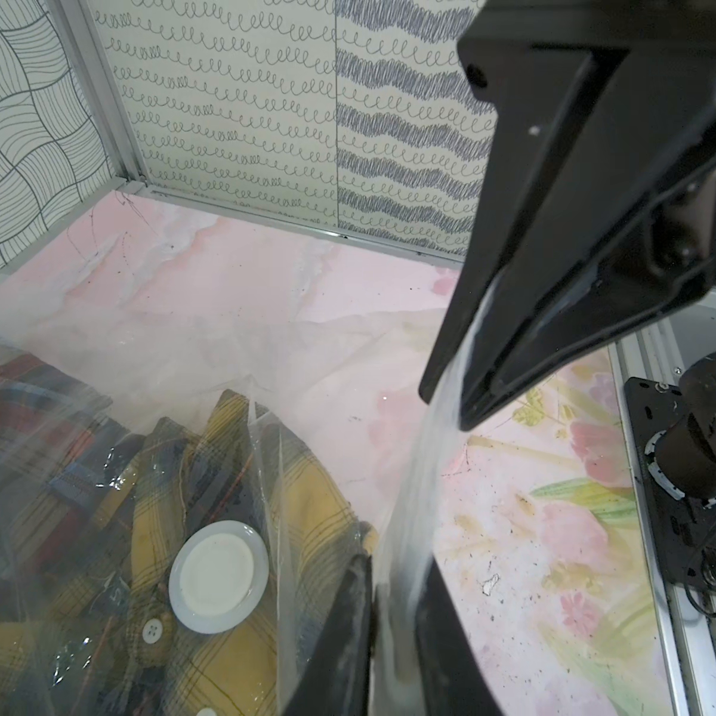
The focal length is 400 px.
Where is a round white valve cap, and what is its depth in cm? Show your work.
Position in the image: (219, 580)
Edge pixels: (174, 560), (263, 594)
Apparent span = √((263 − 174)² + (594 − 560)²) = 95 px
Actual span ≈ 5.8 cm
Depth = focal length × actual span / apparent span = 400 × 5.8 / 95 = 24.4 cm
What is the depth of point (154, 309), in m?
0.451
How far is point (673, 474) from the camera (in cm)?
35.0
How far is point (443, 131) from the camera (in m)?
0.511
